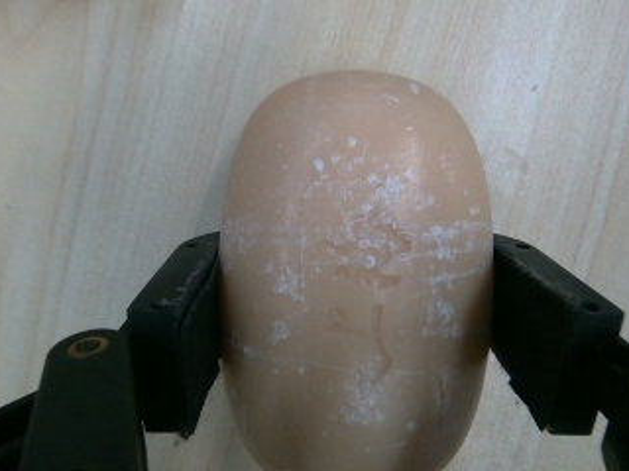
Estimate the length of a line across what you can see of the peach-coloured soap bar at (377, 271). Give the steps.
True size ≈ 5.1 cm
Endpoints: (223, 271), (490, 271)
Apparent size = 490 − 223 = 267 px
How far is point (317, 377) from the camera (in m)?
0.074
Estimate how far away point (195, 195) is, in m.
0.117
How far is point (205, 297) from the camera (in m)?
0.077
